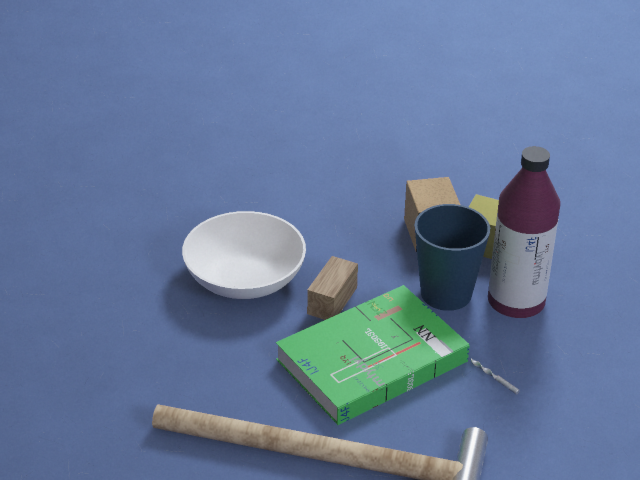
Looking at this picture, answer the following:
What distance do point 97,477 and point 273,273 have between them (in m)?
0.358

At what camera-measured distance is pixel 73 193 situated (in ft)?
5.696

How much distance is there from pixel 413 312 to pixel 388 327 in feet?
0.127

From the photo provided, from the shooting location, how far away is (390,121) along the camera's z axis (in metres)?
1.874

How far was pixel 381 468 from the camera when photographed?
1.359 meters

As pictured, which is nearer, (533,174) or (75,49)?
(533,174)

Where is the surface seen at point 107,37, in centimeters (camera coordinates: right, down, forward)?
(-31.9, -30.4, 204.3)

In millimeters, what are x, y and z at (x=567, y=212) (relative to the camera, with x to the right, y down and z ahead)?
(313, -35, 1716)

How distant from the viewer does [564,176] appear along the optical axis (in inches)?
69.96

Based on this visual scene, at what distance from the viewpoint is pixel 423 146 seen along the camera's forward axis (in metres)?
1.827

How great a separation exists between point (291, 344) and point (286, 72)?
0.605 m

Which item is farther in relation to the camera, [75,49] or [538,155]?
[75,49]

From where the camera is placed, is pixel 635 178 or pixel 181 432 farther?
pixel 635 178

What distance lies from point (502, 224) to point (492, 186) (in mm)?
268

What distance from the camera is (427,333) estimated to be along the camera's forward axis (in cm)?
149.9

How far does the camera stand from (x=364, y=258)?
5.381 ft

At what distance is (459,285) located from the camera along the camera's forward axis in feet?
5.048
